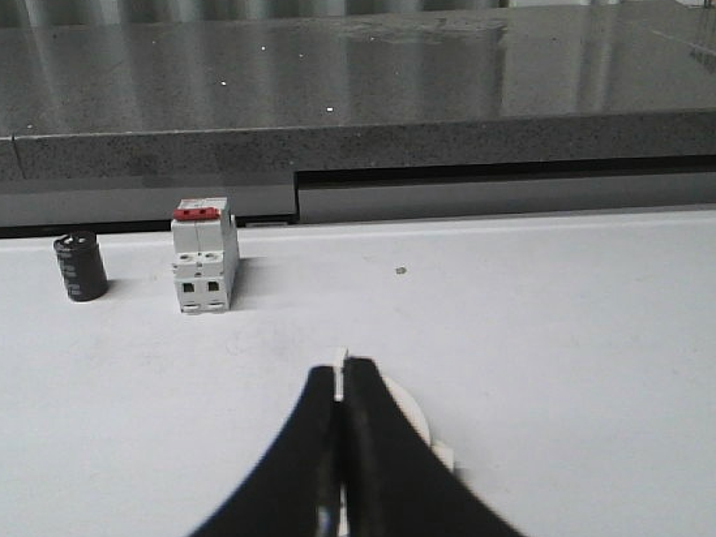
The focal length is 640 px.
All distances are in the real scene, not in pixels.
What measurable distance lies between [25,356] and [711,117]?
556mm

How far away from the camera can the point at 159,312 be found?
0.467m

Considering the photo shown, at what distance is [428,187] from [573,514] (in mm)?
329

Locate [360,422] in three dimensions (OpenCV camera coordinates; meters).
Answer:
(0.000, 0.022, 0.092)

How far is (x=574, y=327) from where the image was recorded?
44.1 centimetres

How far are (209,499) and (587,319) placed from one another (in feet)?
0.902

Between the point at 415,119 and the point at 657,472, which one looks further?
the point at 415,119

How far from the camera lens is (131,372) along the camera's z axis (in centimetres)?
40.9

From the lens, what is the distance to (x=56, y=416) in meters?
0.376

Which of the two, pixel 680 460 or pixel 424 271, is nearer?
pixel 680 460

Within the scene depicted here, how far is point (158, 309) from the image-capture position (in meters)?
0.469

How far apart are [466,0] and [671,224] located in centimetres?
63.5

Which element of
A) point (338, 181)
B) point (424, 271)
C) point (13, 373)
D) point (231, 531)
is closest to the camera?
point (231, 531)

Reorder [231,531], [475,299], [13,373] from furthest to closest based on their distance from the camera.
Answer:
[475,299] > [13,373] > [231,531]

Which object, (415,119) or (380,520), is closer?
(380,520)

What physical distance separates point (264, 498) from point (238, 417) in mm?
310

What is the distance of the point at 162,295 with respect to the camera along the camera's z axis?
0.486 meters

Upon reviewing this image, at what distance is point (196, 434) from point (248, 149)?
26.0 centimetres

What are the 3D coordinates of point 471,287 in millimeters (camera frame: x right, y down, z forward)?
(85, 14, 488)

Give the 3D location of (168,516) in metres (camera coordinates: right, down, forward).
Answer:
(-0.091, 0.119, 0.315)

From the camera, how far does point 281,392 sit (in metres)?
0.389

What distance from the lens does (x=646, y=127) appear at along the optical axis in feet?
1.775

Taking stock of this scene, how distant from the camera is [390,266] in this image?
517mm
